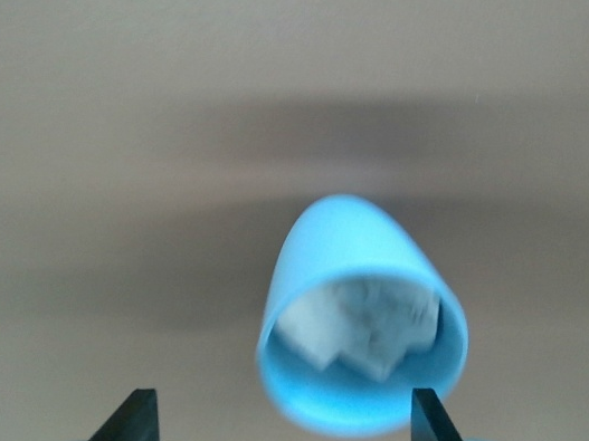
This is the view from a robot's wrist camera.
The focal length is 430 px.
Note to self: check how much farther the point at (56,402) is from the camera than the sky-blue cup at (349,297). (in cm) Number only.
12.3
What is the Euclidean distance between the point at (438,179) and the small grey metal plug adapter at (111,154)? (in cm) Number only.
no small grey metal plug adapter in view
